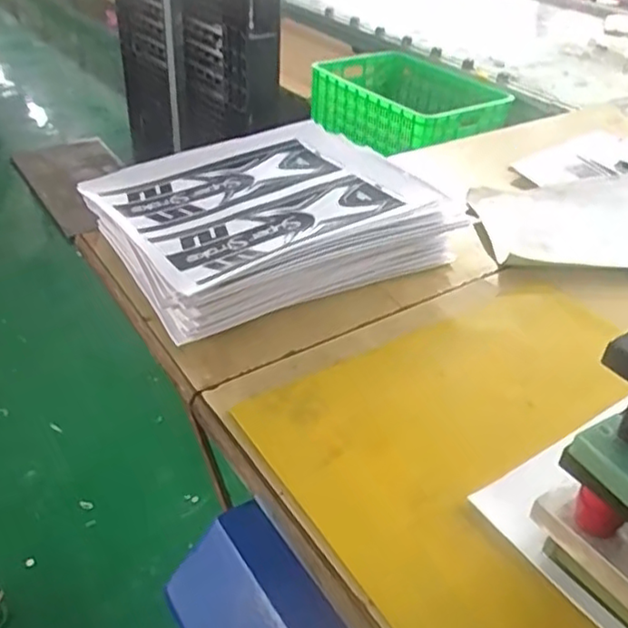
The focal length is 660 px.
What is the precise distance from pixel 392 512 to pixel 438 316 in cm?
25.4

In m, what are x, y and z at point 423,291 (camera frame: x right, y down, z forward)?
(0.117, -0.024, 0.706)

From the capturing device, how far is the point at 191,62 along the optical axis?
275.3 cm

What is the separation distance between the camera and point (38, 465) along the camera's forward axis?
1661mm

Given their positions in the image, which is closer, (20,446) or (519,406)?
(519,406)

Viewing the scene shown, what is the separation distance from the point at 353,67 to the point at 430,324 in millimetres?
1966

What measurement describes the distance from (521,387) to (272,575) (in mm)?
279

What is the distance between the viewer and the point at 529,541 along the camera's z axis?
18.29 inches

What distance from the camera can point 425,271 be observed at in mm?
730

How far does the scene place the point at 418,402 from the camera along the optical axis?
55.4 centimetres

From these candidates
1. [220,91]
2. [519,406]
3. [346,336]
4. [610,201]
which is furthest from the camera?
[220,91]

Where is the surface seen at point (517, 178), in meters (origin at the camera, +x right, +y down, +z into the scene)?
(0.300, -0.200, 0.973)

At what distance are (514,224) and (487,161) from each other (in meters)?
0.191

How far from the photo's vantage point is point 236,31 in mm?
2464

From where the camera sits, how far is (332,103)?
2182mm

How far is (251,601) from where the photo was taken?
1.514ft

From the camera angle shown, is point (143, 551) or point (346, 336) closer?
point (346, 336)

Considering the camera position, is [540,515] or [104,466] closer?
[540,515]

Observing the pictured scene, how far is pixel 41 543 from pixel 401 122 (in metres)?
1.513

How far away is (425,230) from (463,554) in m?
0.347

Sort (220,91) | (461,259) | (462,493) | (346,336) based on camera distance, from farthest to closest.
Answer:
(220,91), (461,259), (346,336), (462,493)

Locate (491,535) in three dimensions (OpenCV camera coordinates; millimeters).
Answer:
(125, 157, 470)

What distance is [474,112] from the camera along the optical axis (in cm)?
198.5
